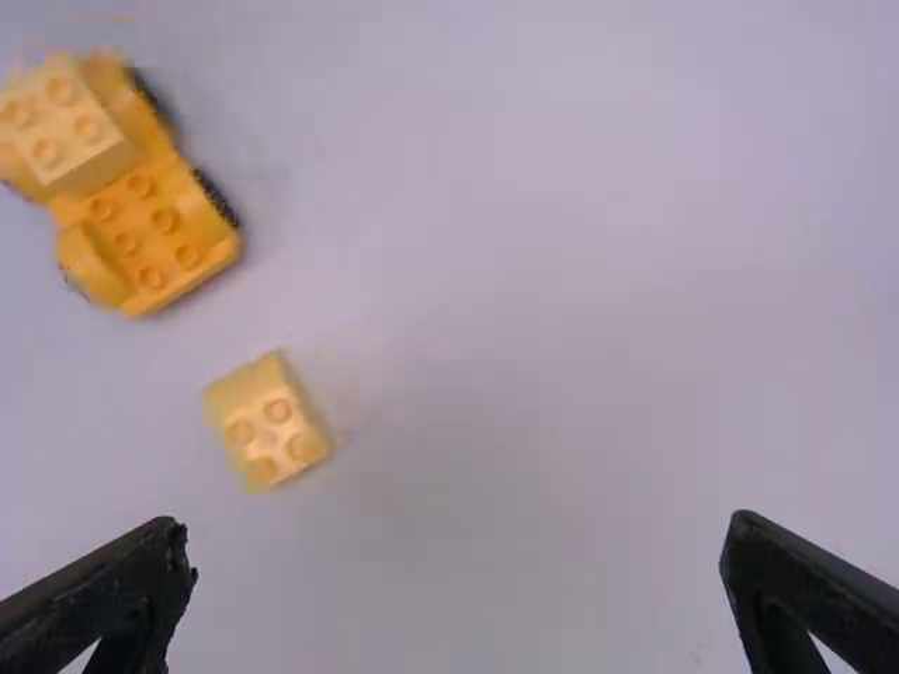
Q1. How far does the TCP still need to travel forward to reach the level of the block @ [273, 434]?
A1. About 9.7 cm, forward only.

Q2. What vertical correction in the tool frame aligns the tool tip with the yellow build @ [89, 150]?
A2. The gripper should go 5.1 cm up.

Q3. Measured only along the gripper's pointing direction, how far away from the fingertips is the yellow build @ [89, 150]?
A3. 12.6 cm ahead.

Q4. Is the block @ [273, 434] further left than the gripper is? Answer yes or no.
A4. yes

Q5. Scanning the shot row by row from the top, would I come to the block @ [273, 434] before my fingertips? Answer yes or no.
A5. Yes.

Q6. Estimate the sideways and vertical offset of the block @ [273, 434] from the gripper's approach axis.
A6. You'd move 6.7 cm left and 4.6 cm down.

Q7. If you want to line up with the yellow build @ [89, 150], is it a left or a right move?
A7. Left, I think.

